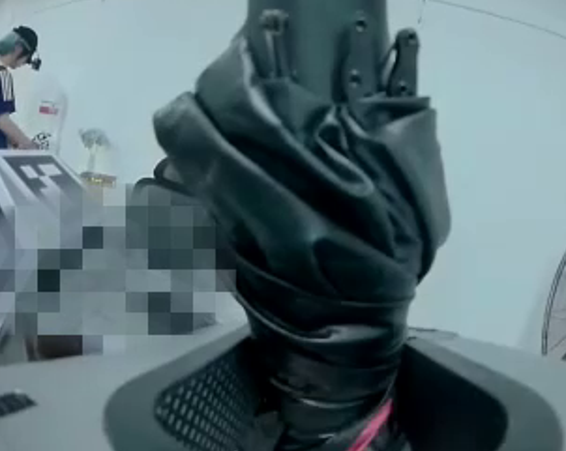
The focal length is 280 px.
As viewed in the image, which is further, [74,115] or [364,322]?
[74,115]

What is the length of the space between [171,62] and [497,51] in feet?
6.05

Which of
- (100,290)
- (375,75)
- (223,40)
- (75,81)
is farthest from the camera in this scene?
(75,81)

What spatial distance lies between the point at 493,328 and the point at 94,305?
153.0cm

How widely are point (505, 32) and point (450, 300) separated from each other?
4.405 feet

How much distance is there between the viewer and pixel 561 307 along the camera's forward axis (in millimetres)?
799

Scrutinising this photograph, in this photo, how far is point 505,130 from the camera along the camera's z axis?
3.229 feet

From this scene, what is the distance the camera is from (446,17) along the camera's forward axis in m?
1.00

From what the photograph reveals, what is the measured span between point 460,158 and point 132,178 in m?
1.90

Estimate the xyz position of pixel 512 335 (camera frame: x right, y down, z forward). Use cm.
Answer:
(107.6, 58.0, 107.5)

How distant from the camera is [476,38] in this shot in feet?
3.15

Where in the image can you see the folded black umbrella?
(323, 201)

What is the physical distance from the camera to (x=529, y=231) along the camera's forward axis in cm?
99.7

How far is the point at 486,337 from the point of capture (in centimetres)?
112.6

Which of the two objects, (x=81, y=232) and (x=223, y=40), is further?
(x=223, y=40)

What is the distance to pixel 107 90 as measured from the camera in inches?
71.12

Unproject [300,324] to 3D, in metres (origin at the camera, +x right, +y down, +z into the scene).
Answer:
(0.005, 0.029, 0.081)

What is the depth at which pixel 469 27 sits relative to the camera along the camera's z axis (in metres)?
0.96
